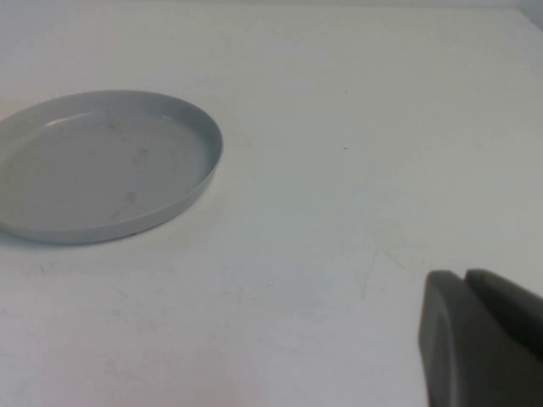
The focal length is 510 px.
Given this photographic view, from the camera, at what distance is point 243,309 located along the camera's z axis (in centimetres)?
27.2

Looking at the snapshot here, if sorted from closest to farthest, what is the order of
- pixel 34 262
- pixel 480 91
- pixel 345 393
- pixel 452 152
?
pixel 345 393 < pixel 34 262 < pixel 452 152 < pixel 480 91

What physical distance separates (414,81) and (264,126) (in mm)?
173

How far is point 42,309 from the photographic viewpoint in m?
0.266

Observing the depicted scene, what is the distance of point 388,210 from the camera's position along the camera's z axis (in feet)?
1.121

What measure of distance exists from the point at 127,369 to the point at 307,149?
0.217 meters

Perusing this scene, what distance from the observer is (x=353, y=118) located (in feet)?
1.424

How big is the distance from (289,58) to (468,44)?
0.212 meters

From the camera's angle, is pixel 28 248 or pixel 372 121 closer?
pixel 28 248

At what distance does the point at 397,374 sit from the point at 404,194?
5.68 inches

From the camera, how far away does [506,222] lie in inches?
13.36

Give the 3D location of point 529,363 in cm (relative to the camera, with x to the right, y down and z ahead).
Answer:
(3.9, 2.3, 7.6)

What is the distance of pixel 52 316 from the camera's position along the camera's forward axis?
26.3 cm

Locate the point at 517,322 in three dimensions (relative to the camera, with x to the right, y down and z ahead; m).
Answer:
(0.045, 0.020, 0.091)

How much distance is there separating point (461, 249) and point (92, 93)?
297mm

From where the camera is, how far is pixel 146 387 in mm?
235

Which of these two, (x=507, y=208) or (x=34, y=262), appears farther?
(x=507, y=208)

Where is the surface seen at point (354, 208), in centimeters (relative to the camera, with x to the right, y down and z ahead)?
(6.0, -0.1, 34.2)

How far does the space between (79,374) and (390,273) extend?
0.572ft

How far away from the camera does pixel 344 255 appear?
30.7 centimetres

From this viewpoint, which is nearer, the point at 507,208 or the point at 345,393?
the point at 345,393

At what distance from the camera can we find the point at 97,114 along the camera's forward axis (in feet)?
1.333

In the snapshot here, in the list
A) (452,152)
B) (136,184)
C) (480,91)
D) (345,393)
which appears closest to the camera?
(345,393)
